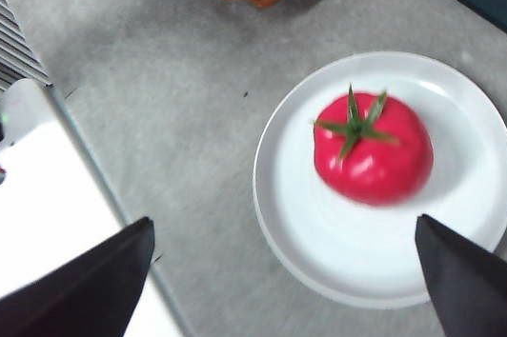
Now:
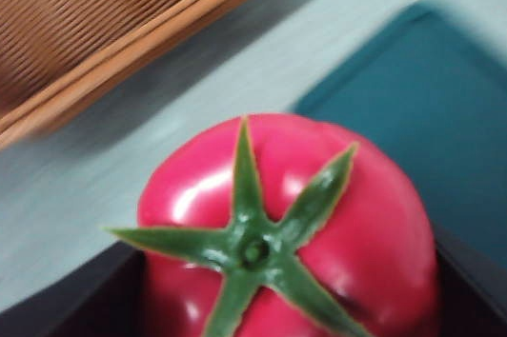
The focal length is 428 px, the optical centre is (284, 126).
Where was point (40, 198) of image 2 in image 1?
[269, 43]
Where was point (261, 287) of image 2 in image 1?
moved
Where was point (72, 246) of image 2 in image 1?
[291, 68]
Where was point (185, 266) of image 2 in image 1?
moved
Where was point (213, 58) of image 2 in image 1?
out of view
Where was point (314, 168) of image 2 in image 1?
moved
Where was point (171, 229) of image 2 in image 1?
moved
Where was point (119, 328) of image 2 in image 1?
on the gripper
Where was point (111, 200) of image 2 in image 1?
[313, 40]
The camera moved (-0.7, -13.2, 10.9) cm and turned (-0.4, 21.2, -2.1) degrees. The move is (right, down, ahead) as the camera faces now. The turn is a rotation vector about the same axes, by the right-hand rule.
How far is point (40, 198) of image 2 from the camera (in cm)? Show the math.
Match in image 1: (269, 43)
Lens distortion: small
With the camera's turn undone = (269, 43) rotated by (0.4, -21.2, 2.1) degrees = (104, 29)
Parallax in y = 29 − 198 = -169 px
Pixels from centre = 29 − 126 = -97 px
Depth = (focal length × move down − pixels from centre × move ahead) / parallax = (428 × (-13.2) − (-97) × 10.9) / (-169) = (-5649.6 − (-1057.3)) / (-169) = -4592.3 / (-169) = 27.2 cm
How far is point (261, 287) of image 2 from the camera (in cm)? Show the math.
Match in image 1: it moved, so can't triangulate
Estimated depth ≈ 8.5 cm
